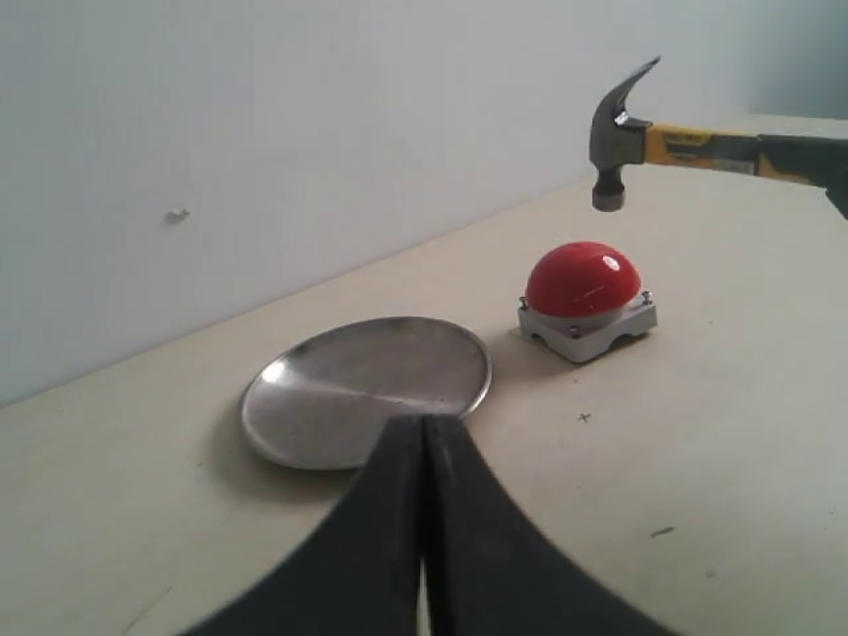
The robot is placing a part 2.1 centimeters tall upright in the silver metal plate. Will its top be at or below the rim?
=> no
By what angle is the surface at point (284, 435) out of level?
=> 9 degrees
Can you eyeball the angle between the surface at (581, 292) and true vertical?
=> 35 degrees
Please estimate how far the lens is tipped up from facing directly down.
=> 63 degrees
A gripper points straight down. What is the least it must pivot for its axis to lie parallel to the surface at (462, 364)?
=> 78 degrees
